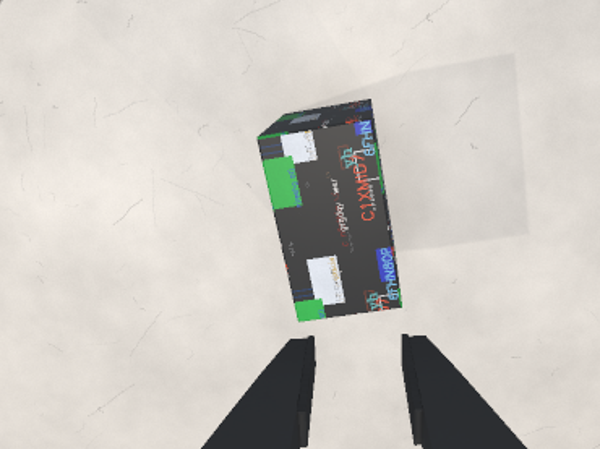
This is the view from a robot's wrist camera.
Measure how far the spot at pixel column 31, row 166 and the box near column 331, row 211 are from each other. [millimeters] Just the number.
183
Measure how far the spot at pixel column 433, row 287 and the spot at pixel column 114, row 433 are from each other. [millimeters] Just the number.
222
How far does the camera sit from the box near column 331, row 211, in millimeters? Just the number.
221
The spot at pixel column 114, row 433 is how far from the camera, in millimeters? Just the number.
362
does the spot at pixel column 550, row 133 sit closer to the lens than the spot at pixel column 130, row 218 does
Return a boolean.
True
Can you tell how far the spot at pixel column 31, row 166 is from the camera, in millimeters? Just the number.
312
